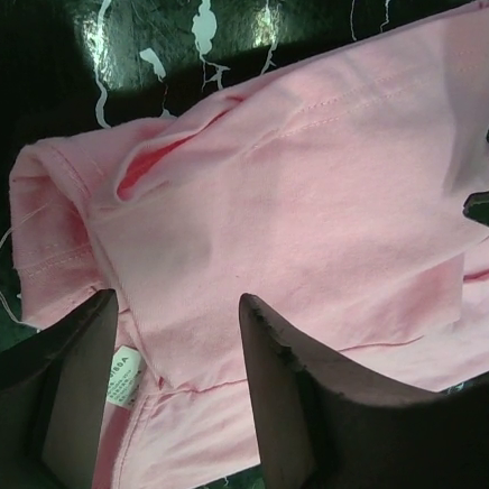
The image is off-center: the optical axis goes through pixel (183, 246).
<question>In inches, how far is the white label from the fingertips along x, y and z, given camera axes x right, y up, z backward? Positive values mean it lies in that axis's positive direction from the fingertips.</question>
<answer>[-0.9, -1.5, -1.9]</answer>
